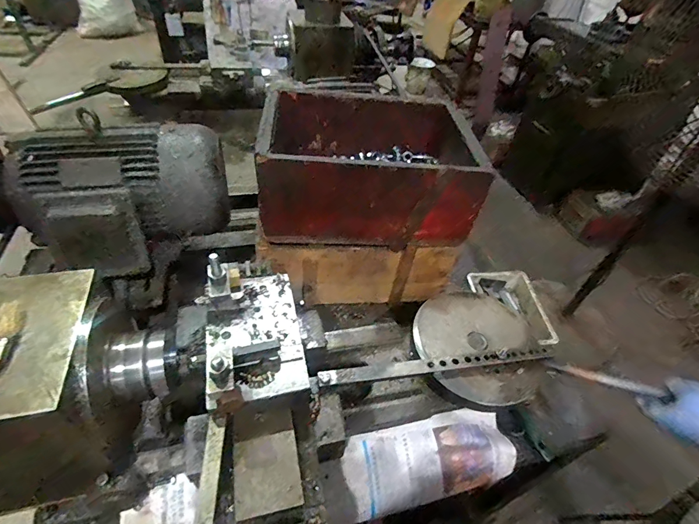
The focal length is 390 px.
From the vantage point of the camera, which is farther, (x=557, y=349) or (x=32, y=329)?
(x=557, y=349)

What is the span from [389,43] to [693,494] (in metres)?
1.316

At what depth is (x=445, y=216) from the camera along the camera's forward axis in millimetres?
625

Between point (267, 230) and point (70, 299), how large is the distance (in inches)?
11.59

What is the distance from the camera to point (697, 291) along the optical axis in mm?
1793

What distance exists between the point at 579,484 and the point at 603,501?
6.9cm

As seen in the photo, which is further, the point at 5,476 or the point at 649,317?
the point at 649,317

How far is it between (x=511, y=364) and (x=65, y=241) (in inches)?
25.47

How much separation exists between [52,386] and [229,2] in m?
2.742

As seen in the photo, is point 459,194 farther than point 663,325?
No

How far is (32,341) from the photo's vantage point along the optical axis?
1.133ft

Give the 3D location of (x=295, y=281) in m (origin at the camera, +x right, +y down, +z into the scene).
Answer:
(-0.101, 0.036, 0.718)

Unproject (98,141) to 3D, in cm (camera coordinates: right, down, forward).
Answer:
(-37.8, -18.2, 58.3)

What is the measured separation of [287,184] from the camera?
0.586m

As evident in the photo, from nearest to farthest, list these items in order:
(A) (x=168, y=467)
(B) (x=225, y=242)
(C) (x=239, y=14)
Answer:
(A) (x=168, y=467) → (B) (x=225, y=242) → (C) (x=239, y=14)

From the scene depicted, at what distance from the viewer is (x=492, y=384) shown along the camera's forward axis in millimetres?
524

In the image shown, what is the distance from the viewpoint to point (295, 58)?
45.46 inches

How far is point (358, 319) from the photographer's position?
75.3 centimetres

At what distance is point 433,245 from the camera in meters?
0.670

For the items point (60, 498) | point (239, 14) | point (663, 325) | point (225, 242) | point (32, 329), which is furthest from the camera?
point (239, 14)

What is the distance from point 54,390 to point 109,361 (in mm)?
70

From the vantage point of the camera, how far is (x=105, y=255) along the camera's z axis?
0.584m

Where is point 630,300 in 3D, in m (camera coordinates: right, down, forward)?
(1.362, 0.188, 1.873)
